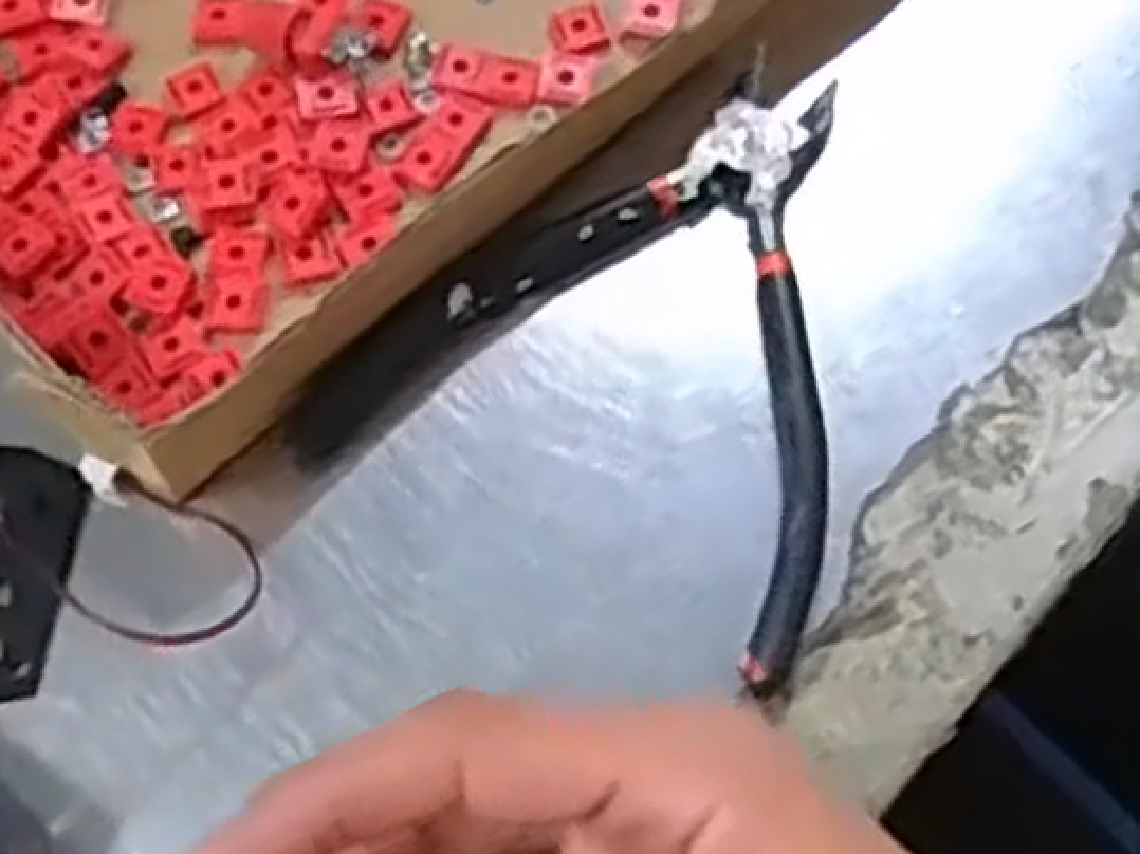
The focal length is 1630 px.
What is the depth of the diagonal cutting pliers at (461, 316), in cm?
36.7
